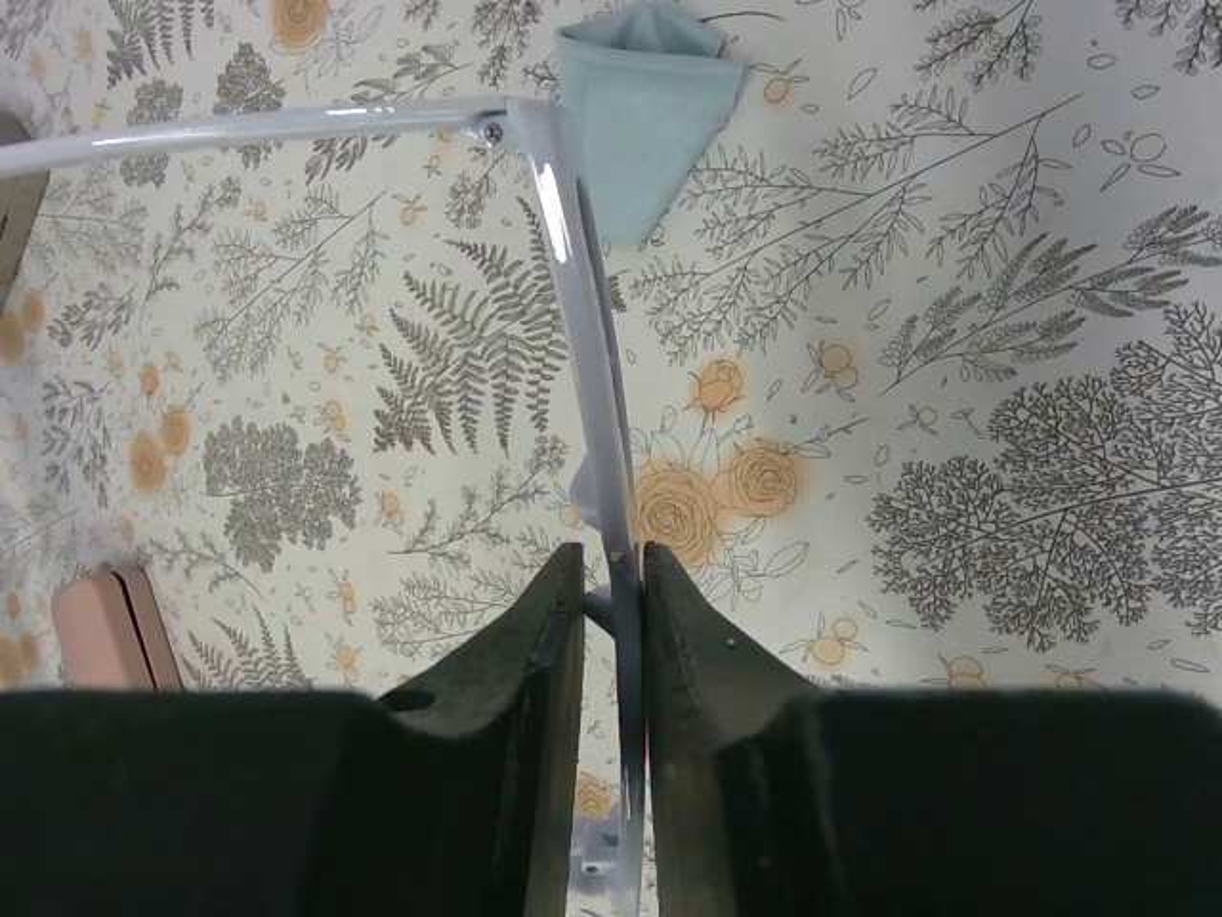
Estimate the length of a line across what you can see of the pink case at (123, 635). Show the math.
Actual size ≈ 6.6 cm
Edge pixels: (63, 653), (161, 625)
Size in pixels = √((161 − 63)² + (653 − 625)²) = 102 px
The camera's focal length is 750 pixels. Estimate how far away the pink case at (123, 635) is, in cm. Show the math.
Depth = focal length × actual size / size in pixels = 750 × 6.6 / 102 = 48.5 cm
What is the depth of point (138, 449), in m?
0.48
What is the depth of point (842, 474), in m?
0.27
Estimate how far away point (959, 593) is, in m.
0.25
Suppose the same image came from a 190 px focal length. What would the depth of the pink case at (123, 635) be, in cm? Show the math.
Depth = focal length × actual size / size in pixels = 190 × 6.6 / 102 = 12.3 cm
